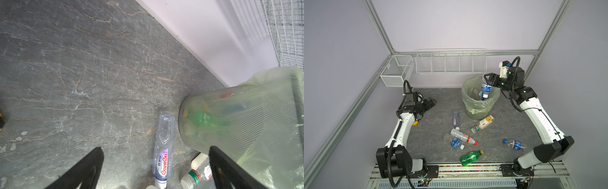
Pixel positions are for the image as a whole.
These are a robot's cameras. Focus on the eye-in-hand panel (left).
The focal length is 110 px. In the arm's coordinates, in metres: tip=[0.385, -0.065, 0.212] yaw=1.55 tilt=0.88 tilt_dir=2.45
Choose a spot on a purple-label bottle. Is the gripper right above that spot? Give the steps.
Purple-label bottle: at (162, 155)
Spot straight below the gripper: (101, 129)
Gap right in the picture ≈ 0.147 m
Gap up in the picture ≈ -0.069 m
Picture right, in the arm's axes = (cos(yaw), sin(yaw)) = (cos(1.55), sin(1.55)) = (0.021, 1.000)
Picture up, in the arm's axes = (-sin(yaw), cos(yaw)) = (-1.000, 0.021)
Move = gap right · picture right + gap up · picture up = 0.147 · (0.021, 1.000) + (-0.069) · (-1.000, 0.021) = (0.072, 0.146) m
Goal = tip + move = (0.385, -0.065) + (0.072, 0.146) = (0.457, 0.081) m
Length of the move = √(0.072² + 0.146²) = 0.163 m
Lined up (within 0.02 m)? 0.163 ≥ 0.02, so no
